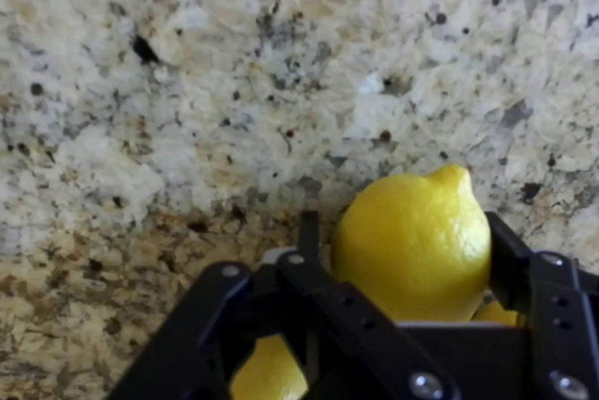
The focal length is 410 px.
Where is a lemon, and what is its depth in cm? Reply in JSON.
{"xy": [410, 249], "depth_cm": 13.2}
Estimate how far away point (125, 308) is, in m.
0.18
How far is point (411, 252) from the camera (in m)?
0.13
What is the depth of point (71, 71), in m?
0.15
